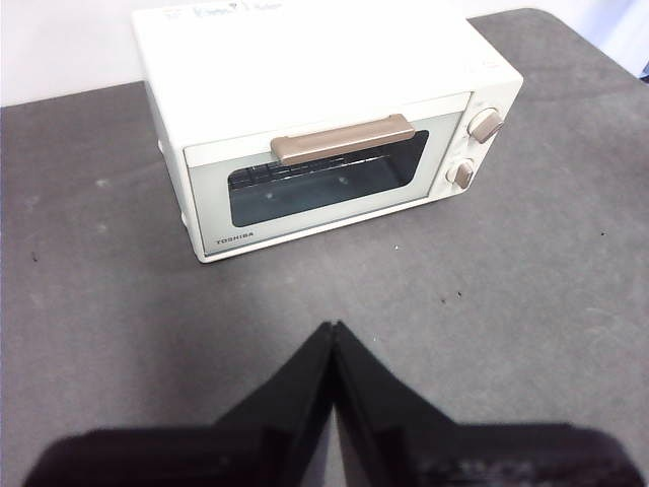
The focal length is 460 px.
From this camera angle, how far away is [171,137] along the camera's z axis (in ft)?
1.259

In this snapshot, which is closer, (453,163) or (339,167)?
(339,167)

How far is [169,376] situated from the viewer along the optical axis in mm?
465

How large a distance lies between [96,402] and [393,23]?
1.636ft

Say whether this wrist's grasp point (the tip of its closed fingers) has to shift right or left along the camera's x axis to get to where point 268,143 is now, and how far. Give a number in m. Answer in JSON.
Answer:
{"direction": "left", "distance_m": 0.058}

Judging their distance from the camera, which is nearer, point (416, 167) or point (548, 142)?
point (416, 167)

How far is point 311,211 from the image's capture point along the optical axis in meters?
0.522

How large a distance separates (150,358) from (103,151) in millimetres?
314

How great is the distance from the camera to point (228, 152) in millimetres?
401

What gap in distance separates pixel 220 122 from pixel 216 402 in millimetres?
268

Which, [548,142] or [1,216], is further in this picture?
[548,142]

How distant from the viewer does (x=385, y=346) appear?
0.508 meters

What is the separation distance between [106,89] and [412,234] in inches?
19.94

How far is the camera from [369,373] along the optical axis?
97mm

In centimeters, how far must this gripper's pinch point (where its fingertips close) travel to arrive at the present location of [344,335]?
0.8

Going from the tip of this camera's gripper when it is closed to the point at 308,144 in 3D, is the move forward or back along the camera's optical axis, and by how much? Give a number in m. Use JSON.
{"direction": "forward", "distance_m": 0.284}

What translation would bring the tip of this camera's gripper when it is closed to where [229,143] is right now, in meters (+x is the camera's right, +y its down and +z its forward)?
(-0.088, -0.115, 0.269)

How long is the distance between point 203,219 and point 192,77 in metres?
0.134

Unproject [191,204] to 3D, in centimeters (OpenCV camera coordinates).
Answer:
(-13.3, -3.7, 43.5)

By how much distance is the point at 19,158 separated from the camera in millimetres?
607

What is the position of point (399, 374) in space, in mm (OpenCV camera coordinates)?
(71, 139, 491)

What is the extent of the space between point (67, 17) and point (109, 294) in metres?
0.361

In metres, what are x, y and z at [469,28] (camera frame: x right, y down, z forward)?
(0.154, -0.243, 0.522)

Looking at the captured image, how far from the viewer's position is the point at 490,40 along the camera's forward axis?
2.974 ft

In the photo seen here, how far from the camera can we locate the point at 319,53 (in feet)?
1.538

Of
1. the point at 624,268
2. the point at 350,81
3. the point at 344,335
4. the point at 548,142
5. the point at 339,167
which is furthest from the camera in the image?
the point at 548,142

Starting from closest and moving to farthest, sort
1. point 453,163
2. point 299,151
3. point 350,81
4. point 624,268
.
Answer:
point 299,151, point 350,81, point 453,163, point 624,268
